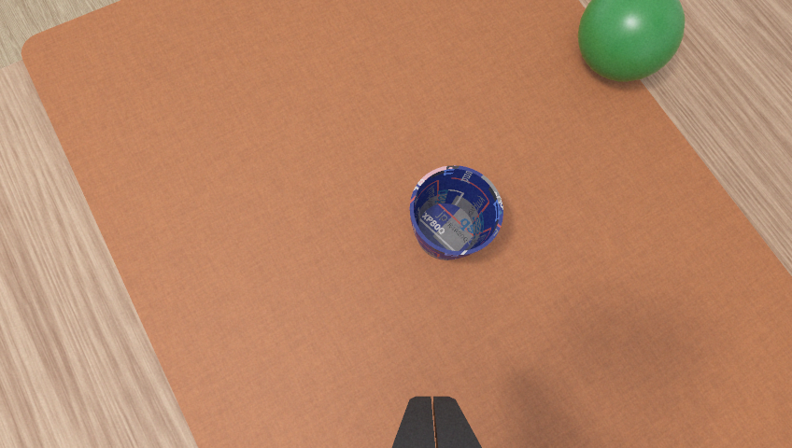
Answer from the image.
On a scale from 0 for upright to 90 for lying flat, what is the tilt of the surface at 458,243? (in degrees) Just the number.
90

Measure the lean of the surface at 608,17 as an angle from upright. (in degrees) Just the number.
40

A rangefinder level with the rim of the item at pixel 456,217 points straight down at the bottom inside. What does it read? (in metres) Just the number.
0.042

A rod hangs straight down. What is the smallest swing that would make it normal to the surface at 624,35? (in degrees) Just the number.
50

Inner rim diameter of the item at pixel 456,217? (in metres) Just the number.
0.050

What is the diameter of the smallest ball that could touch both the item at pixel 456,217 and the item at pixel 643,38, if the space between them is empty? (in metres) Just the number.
0.123

